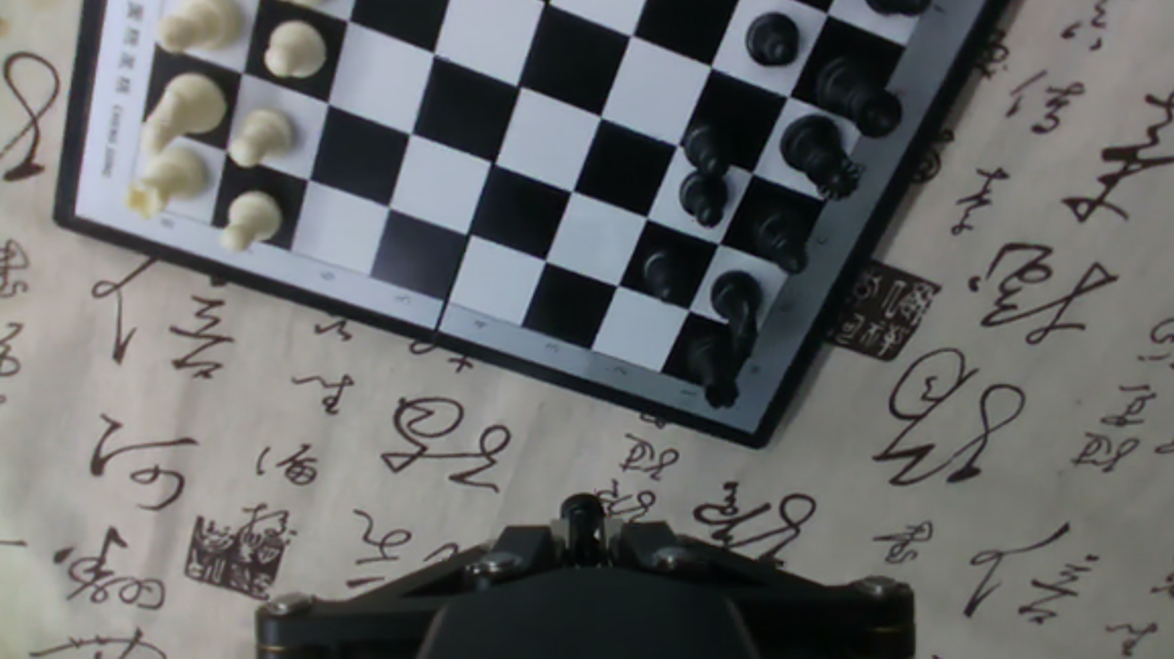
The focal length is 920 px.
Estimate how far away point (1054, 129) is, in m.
0.263
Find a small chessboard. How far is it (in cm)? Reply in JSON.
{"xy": [521, 131], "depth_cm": 24.7}
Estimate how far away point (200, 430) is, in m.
0.301
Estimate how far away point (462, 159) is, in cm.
25.0
